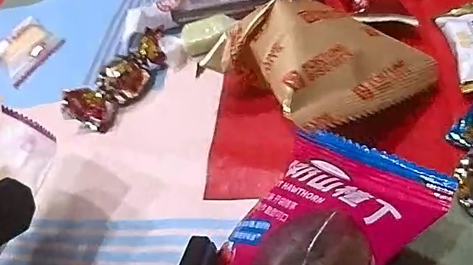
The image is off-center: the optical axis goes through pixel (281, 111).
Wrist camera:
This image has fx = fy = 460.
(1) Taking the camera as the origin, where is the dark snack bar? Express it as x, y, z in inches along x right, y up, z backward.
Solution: (-1.0, 2.4, -8.7)
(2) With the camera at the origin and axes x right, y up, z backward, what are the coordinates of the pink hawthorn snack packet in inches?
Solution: (0.3, -1.2, -4.1)
